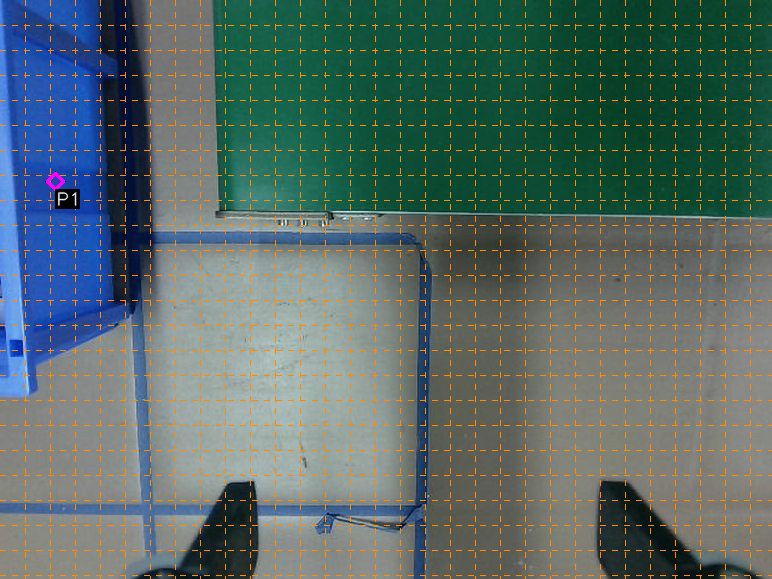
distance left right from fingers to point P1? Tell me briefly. About 23.7 cm left.
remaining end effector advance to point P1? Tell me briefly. Around 22.4 cm forward.
